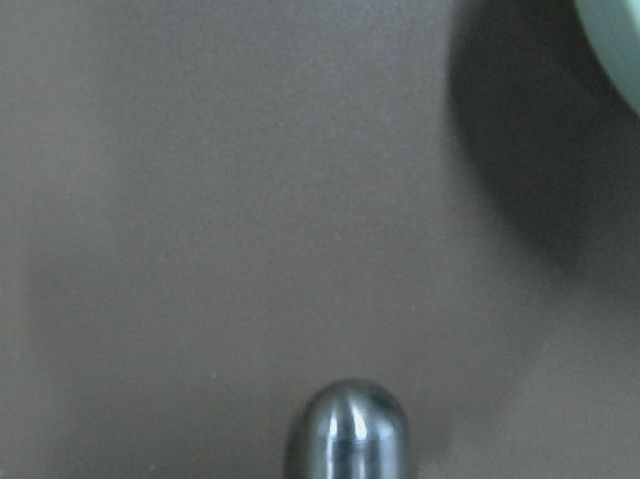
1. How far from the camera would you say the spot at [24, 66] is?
Approx. 152 millimetres.
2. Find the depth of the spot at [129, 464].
Approx. 162 millimetres.
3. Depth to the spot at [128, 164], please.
Approx. 155 millimetres.
